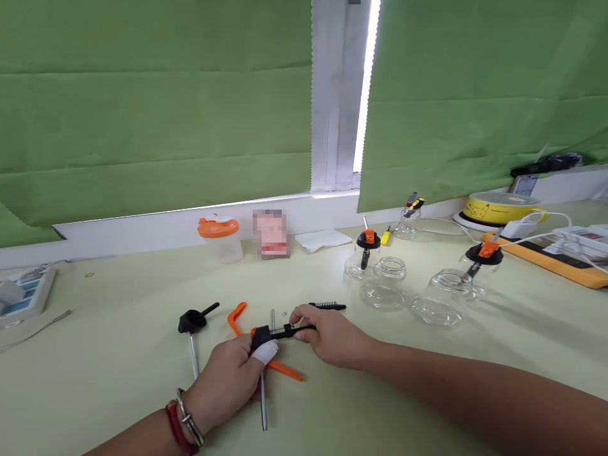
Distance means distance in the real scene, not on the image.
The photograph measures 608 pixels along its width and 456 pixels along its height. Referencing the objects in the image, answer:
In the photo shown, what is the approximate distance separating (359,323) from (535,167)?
91.4 cm

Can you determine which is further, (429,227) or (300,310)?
(429,227)

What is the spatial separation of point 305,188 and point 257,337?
46.3 cm

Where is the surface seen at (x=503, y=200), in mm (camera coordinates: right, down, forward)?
(596, -110, 653)

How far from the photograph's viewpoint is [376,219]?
2.157ft

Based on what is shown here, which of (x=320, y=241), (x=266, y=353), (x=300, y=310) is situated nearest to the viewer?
(x=266, y=353)

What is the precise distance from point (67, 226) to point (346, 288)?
71.1cm

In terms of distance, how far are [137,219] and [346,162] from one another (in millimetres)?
605

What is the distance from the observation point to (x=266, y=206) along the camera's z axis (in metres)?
0.563

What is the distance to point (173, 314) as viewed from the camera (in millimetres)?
343

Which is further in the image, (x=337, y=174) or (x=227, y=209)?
(x=337, y=174)

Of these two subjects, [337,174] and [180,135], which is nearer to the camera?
[180,135]

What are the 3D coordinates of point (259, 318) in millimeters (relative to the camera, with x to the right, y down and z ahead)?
(-79, 210, 348)

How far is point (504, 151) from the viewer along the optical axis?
68.2 cm

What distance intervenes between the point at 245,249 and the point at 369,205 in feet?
1.357

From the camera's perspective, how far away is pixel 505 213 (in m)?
0.600

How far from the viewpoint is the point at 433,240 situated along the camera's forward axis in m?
0.594

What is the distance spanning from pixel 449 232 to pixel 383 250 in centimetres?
24.7

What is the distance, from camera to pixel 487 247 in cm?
34.3

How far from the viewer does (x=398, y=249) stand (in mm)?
541

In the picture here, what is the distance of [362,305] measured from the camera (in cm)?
37.1

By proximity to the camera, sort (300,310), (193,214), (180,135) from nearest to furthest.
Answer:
(300,310) → (180,135) → (193,214)

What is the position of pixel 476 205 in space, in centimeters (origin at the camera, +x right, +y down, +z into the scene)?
(50.6, -8.8, 63.5)
